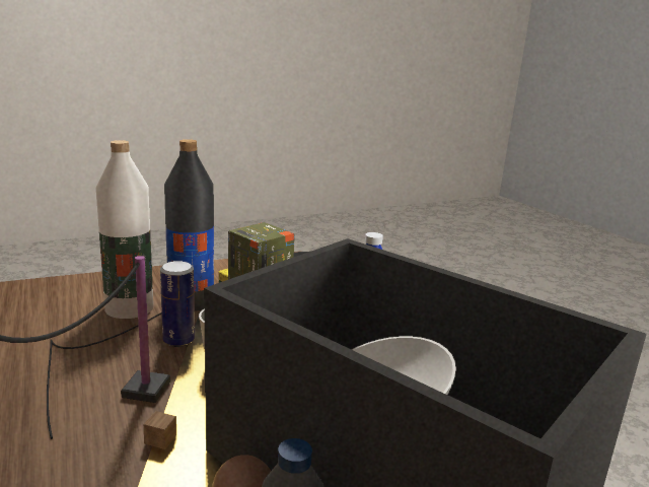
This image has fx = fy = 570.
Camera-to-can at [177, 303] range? 89.6 cm
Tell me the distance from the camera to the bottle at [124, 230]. 95.4 cm
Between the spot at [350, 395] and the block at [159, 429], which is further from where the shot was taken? the block at [159, 429]
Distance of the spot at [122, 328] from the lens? 97.4 cm
